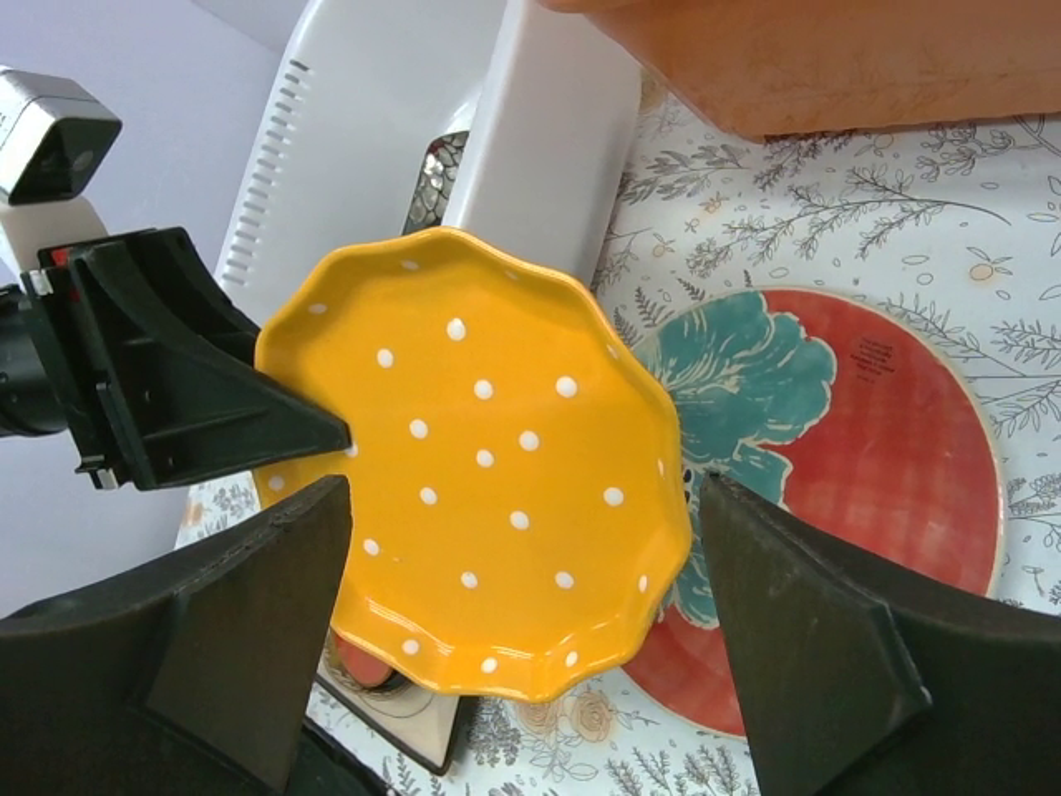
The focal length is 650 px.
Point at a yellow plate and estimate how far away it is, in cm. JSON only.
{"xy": [509, 465], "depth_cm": 26.1}
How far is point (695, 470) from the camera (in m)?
0.352
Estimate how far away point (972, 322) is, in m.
0.289
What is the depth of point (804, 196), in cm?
35.5
